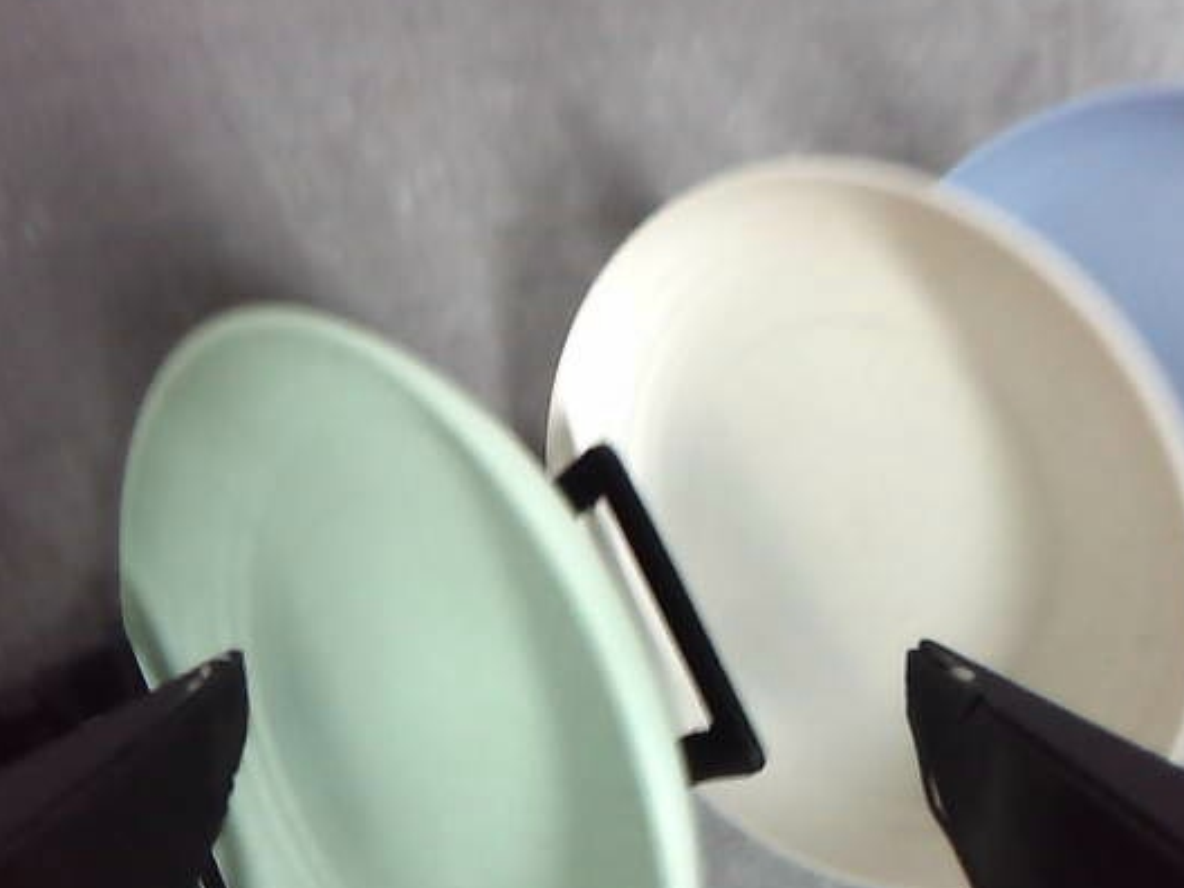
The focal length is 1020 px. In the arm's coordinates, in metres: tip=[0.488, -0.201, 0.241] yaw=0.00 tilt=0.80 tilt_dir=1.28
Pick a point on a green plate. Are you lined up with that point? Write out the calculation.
Green plate: at (409, 678)
Where the gripper would land, going straight down: (443, 778)
Offset right in the picture ≈ -0.009 m
Offset up in the picture ≈ 0.022 m
Picture right, in the arm's axes = (cos(yaw), sin(yaw)) = (cos(0.00), sin(0.00)) = (1.000, 0.000)
Picture up, in the arm's axes = (-sin(yaw), cos(yaw)) = (0.000, 1.000)
Move = offset right * picture right + offset up * picture up = -0.009 * (1.000, 0.000) + 0.022 * (0.000, 1.000) = (-0.009, 0.022) m
New position = tip + move = (0.488, -0.201) + (-0.009, 0.022) = (0.479, -0.179) m
Length of the move = sqrt((-0.009)^2 + 0.022^2) = 0.024 m
Lined up (within 0.02 m)? 0.024 >= 0.02, so no
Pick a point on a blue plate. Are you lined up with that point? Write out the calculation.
Blue plate: at (1169, 272)
Where the gripper would land, going straight down: (443, 778)
Offset right in the picture ≈ 0.234 m
Offset up in the picture ≈ 0.169 m
Picture right, in the arm's axes = (cos(yaw), sin(yaw)) = (cos(0.00), sin(0.00)) = (1.000, 0.000)
Picture up, in the arm's axes = (-sin(yaw), cos(yaw)) = (0.000, 1.000)
Move = offset right * picture right + offset up * picture up = 0.234 * (1.000, 0.000) + 0.169 * (0.000, 1.000) = (0.234, 0.169) m
New position = tip + move = (0.488, -0.201) + (0.234, 0.169) = (0.722, -0.032) m
Length of the move = sqrt(0.234^2 + 0.169^2) = 0.289 m
Lined up (within 0.02 m)? 0.289 >= 0.02, so no
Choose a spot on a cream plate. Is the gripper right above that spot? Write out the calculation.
Cream plate: at (900, 543)
Where the gripper would land, going straight down: (443, 778)
Offset right in the picture ≈ 0.120 m
Offset up in the picture ≈ 0.064 m
Picture right, in the arm's axes = (cos(yaw), sin(yaw)) = (cos(0.00), sin(0.00)) = (1.000, 0.000)
Picture up, in the arm's axes = (-sin(yaw), cos(yaw)) = (0.000, 1.000)
Move = offset right * picture right + offset up * picture up = 0.120 * (1.000, 0.000) + 0.064 * (0.000, 1.000) = (0.120, 0.064) m
New position = tip + move = (0.488, -0.201) + (0.120, 0.064) = (0.608, -0.137) m
Length of the move = sqrt(0.120^2 + 0.064^2) = 0.136 m
Lined up (within 0.02 m)? 0.136 >= 0.02, so no
